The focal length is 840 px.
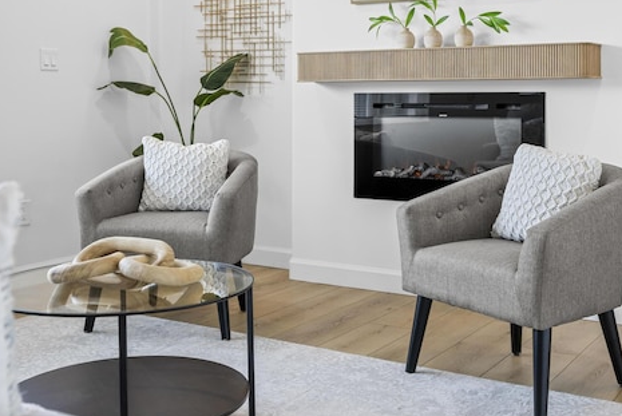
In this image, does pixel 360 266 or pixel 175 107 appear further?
pixel 175 107

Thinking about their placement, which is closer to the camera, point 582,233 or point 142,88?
point 582,233

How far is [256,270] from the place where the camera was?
194 inches

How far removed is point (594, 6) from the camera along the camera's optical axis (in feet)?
12.0

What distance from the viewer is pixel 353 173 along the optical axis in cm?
444

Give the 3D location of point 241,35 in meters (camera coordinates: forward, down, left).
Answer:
(5.05, -1.04, 0.42)

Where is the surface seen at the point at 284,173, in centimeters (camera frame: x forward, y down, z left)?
(498, -21, 16)

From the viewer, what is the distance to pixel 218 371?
105 inches

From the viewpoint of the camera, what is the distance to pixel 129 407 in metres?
2.38

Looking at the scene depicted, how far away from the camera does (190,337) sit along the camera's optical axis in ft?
11.4

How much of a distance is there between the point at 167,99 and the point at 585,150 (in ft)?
8.88

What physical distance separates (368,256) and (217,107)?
1.45 meters

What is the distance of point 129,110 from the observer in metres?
5.23

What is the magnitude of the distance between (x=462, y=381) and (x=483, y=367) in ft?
0.69

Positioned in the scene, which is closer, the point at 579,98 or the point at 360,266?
the point at 579,98

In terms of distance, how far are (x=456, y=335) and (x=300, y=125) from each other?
1603 mm

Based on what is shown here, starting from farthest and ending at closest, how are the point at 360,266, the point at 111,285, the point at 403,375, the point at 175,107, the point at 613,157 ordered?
the point at 175,107, the point at 360,266, the point at 613,157, the point at 403,375, the point at 111,285

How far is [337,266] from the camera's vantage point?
4513 millimetres

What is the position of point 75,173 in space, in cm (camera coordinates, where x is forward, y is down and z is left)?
(495, -20, 137)

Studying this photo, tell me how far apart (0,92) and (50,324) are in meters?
1.47

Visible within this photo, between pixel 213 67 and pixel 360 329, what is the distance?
225 centimetres

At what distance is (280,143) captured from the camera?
4.97m

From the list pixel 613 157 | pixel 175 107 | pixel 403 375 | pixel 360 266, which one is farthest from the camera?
pixel 175 107
